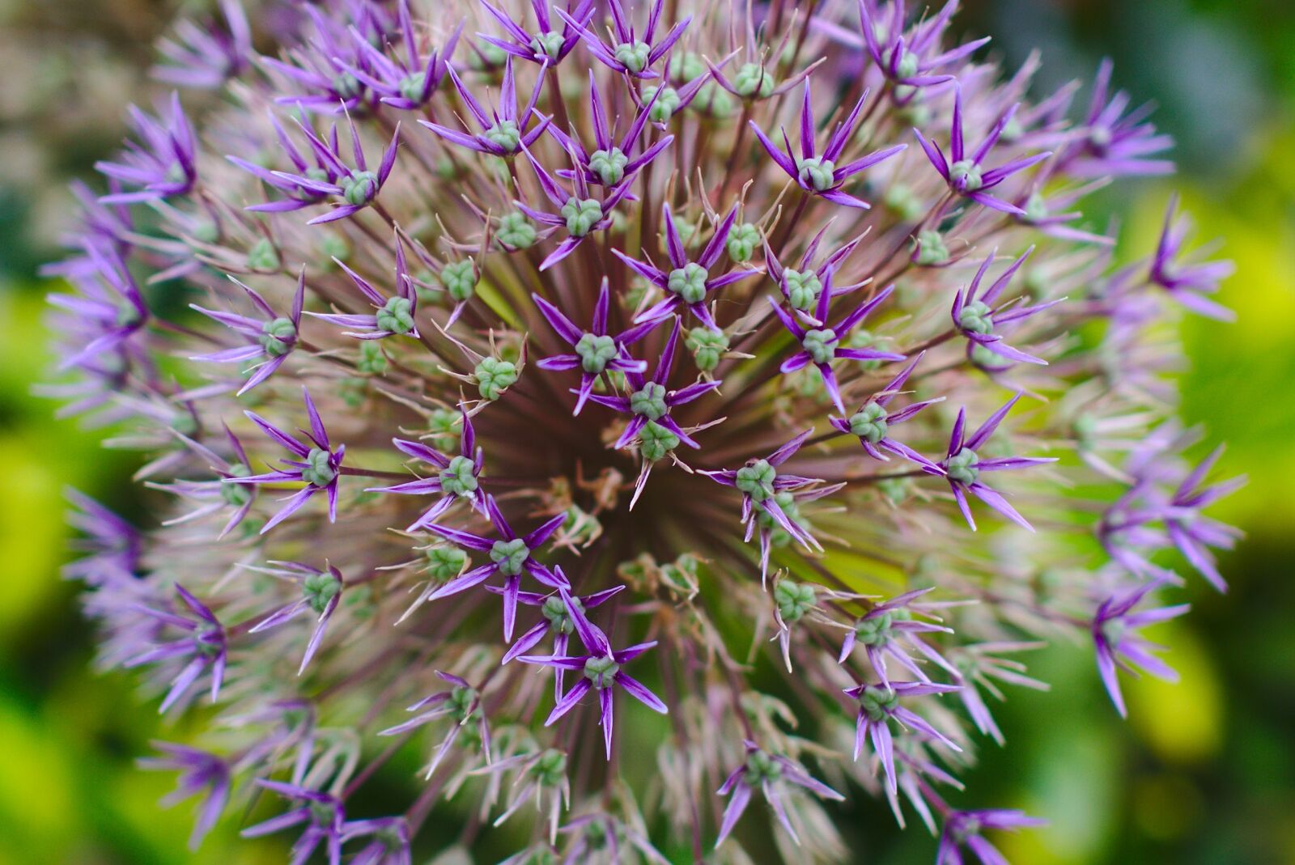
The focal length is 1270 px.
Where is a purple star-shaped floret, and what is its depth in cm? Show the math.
Position in the image: (824, 163)
Edge pixels: (748, 122), (871, 167)
Size in pixels = sqrt((871 - 748)^2 + (167 - 122)^2) = 131 px
Actual size ≈ 1.6 cm
Distance from the camera = focal length * actual size / size in pixels = 1270 * 1.6 / 131 = 15.5 cm
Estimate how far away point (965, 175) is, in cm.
16.0
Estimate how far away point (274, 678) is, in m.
0.186
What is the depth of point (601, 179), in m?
0.151
